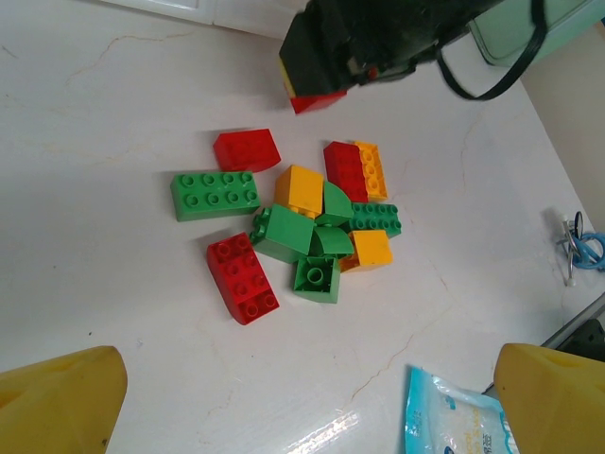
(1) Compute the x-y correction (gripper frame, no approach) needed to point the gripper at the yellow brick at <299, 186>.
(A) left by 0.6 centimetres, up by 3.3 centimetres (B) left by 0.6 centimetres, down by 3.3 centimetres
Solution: (B) left by 0.6 centimetres, down by 3.3 centimetres
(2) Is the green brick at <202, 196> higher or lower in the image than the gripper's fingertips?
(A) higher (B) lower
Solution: (A) higher
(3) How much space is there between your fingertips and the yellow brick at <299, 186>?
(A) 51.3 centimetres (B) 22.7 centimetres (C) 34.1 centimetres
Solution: (B) 22.7 centimetres
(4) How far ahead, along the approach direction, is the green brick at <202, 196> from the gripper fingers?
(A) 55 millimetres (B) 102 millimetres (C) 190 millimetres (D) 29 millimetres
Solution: (C) 190 millimetres
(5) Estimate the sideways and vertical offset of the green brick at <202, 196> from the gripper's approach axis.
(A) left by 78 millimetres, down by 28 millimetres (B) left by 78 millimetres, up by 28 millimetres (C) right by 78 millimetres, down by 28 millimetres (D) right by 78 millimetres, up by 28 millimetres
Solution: (A) left by 78 millimetres, down by 28 millimetres
